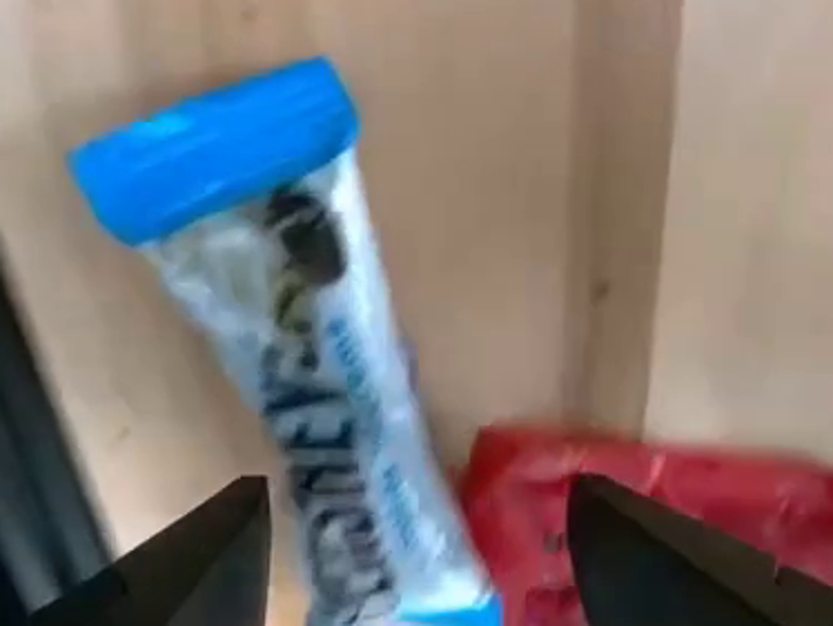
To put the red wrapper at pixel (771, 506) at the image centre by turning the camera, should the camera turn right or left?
right

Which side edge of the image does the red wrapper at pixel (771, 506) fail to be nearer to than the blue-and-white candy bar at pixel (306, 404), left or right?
left

